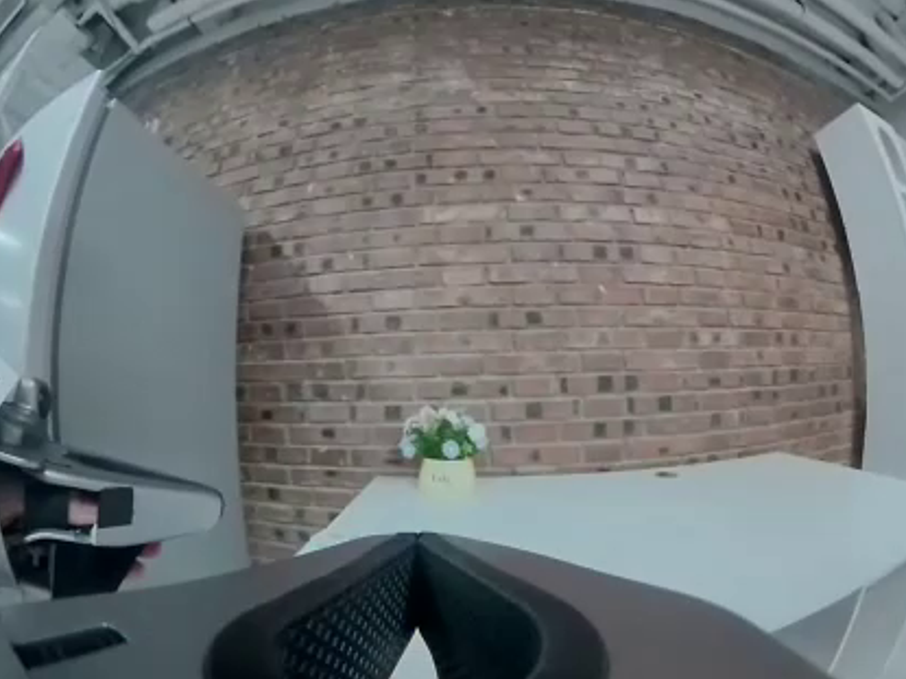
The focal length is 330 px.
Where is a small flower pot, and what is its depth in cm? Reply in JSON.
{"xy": [448, 481], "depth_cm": 67.4}
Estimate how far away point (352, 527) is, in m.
0.526
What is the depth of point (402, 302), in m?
0.836
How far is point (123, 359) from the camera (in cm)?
45.8
